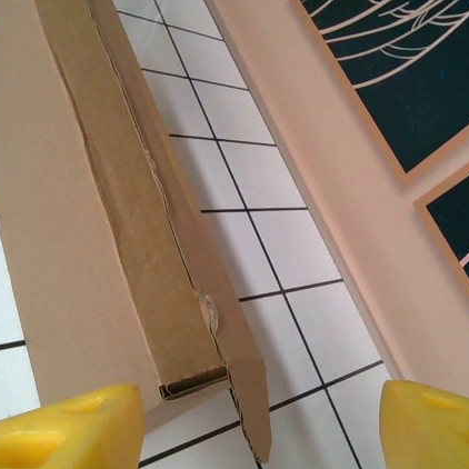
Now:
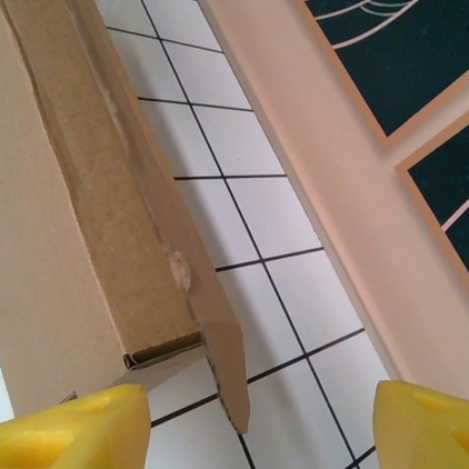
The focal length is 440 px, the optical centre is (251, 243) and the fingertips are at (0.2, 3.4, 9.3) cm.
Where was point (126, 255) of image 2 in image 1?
[162, 293]
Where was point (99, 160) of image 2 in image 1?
[139, 206]
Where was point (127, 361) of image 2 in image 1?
[162, 392]
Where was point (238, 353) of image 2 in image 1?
[261, 387]
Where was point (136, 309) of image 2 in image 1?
[171, 344]
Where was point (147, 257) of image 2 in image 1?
[181, 295]
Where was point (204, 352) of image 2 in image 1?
[228, 384]
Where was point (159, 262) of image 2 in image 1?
[191, 301]
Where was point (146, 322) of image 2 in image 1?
[179, 356]
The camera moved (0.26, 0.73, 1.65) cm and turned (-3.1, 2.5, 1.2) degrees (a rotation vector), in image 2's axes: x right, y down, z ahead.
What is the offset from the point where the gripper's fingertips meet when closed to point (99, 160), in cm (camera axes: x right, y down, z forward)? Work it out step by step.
Same point in image 1: (139, 206)
Lens distortion: small
Without the rotation = (139, 206) rotated by (3.1, -2.5, -1.2) degrees = (117, 184)
Parallax in y = 184 - 160 = 24 px
Pixels from centre = 184 - 243 = -59 px
Depth = (focal length * move down - pixels from centre * move ahead) / parallax = (440 * 0.73 - (-59) * 1.65) / 24 = (321.2 - (-97.35)) / 24 = 418.55 / 24 = 17.4 cm
Right of the camera = (x - centre x) * depth / focal length = (99 - 251) * 17.4 / 440 = -6.0 cm
Down from the camera = (y - centre y) * depth / focal length = (160 - 243) * 17.4 / 440 = -3.3 cm
Offset = (right, down, depth) - fingertips = (-6.0, -3.3, 17.4) - (0.2, 3.4, 9.3) = (-6.2, -6.7, 8.1) cm
Would the fingertips close on that exact spot? no
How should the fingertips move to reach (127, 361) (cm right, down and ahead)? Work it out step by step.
Same point in image 1: (162, 392)
Lens distortion: small
Without the rotation = (162, 392) rotated by (3.1, -2.5, -1.2) degrees = (146, 369)
Parallax in x = 146 - 127 = 19 px
Pixels from centre = 146 - 251 = -105 px
Depth = (focal length * move right - pixels from centre * move ahead) / parallax = (440 * 0.26 - (-105) * 1.65) / 19 = (114.4 - (-173.25)) / 19 = 287.65 / 19 = 15.1 cm
Right of the camera = (x - centre x) * depth / focal length = (127 - 251) * 15.1 / 440 = -4.3 cm
Down from the camera = (y - centre y) * depth / focal length = (361 - 243) * 15.1 / 440 = 4.0 cm
Offset = (right, down, depth) - fingertips = (-4.3, 4.0, 15.1) - (0.2, 3.4, 9.3) = (-4.5, 0.6, 5.8) cm
Would the fingertips close on that exact spot? no
